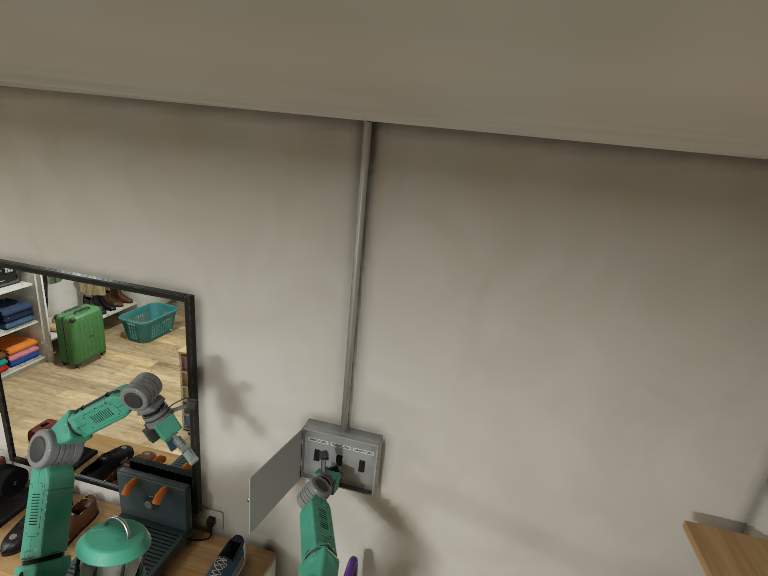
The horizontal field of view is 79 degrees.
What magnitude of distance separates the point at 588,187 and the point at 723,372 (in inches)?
23.87

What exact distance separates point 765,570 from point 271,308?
1.45 metres

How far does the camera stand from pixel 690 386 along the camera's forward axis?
1240mm

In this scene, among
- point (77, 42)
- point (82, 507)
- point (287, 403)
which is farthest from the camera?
point (82, 507)

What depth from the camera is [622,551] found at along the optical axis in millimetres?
1432

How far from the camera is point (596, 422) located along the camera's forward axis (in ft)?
4.37

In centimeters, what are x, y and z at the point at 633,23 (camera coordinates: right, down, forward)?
(5.1, -5.4, 9.5)

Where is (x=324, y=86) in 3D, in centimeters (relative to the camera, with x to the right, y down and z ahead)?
(-4.0, -13.7, 31.5)

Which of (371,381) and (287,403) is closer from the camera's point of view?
(371,381)

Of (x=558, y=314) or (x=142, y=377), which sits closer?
(x=142, y=377)

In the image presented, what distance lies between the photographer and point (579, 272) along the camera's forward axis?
1.22 meters

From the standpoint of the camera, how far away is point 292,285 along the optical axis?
56.46 inches

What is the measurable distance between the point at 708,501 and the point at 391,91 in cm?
156.0

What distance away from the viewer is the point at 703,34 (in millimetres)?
97

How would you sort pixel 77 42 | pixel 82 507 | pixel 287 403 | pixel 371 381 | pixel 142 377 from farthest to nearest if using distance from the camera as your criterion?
pixel 82 507 > pixel 287 403 > pixel 371 381 > pixel 142 377 > pixel 77 42

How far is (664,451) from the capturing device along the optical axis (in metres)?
1.31

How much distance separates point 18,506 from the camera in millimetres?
1832

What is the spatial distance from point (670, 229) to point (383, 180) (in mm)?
737

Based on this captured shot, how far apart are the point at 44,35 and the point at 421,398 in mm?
1348

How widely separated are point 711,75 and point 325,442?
1.53 meters

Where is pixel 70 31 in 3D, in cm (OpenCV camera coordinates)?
(-12.3, -10.1, 18.2)

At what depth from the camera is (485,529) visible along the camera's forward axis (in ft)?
5.01
